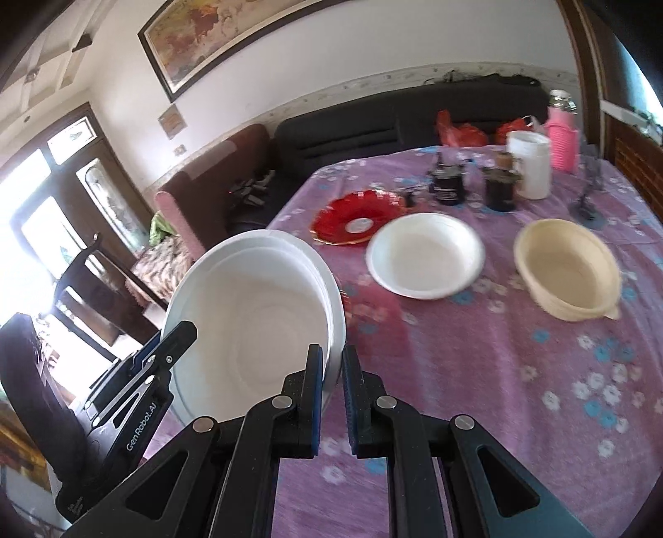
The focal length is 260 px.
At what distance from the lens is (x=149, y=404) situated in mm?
99

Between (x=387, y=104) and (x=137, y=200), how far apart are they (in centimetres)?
301.4

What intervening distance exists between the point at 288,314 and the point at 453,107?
1.420m

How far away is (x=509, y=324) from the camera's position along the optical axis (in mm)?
214

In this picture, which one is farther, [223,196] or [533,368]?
[223,196]

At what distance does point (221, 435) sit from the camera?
6.5 centimetres

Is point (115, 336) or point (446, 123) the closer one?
point (446, 123)

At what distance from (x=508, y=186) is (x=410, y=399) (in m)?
0.337

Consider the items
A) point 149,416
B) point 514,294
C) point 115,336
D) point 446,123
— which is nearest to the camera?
point 149,416

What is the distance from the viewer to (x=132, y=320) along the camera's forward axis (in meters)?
0.739

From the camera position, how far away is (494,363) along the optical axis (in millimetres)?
196

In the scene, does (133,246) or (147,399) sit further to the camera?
(133,246)

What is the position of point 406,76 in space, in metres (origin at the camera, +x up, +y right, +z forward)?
(1.276, 0.484, 1.101)

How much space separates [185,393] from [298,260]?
129 millimetres

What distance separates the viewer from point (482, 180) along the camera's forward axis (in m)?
0.393

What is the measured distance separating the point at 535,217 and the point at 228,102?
2108mm

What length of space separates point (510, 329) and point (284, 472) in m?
0.267

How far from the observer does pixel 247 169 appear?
4.771 ft

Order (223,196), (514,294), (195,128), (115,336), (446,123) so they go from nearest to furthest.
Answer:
(514,294) < (446,123) < (223,196) < (195,128) < (115,336)

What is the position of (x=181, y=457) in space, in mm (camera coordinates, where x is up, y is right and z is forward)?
(-49, -41, 51)

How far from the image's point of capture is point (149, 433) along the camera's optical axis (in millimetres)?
90

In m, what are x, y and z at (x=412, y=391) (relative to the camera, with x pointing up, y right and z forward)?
(-0.099, 0.079, 0.214)

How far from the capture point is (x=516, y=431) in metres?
0.144
